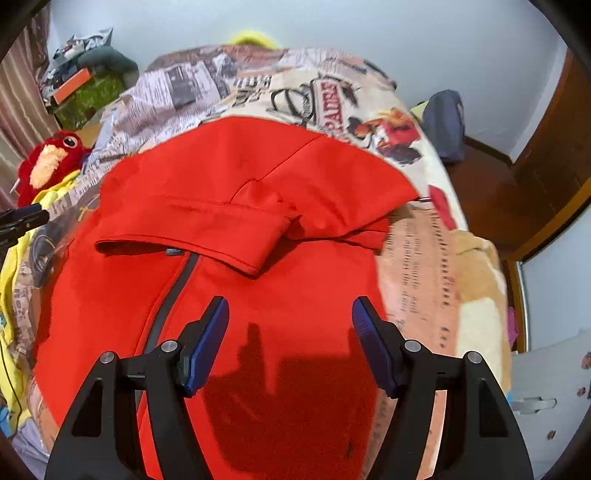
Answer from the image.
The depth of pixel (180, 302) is 17 centimetres.
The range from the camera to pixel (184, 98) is 41 centimetres.
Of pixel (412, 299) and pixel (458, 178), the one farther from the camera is pixel (458, 178).
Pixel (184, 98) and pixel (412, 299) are 58 centimetres apart.
